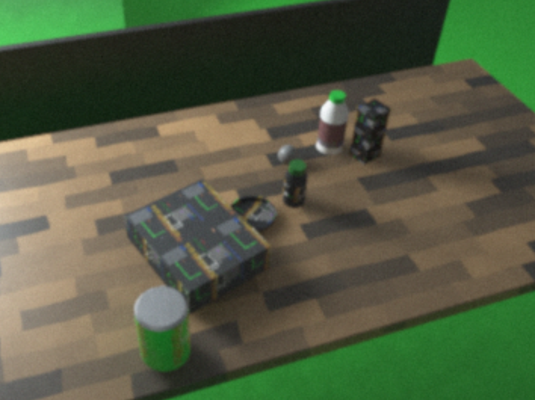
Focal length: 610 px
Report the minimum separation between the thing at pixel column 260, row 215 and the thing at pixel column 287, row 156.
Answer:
108mm
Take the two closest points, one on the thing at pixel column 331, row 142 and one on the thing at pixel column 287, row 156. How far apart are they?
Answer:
59mm
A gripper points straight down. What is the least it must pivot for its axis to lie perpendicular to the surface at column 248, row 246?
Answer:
1 deg
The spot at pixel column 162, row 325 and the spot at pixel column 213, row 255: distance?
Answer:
185mm
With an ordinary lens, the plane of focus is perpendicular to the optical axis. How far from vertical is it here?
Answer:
44 deg
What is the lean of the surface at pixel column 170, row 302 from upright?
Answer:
90 deg
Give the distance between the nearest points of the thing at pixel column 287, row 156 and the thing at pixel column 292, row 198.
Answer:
68mm
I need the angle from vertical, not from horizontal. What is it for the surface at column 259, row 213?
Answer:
89 deg
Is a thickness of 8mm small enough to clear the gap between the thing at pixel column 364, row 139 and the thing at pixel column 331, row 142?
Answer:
Yes
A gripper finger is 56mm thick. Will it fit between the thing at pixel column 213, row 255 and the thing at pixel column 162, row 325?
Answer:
No
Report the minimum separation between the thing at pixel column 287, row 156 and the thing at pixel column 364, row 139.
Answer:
111mm
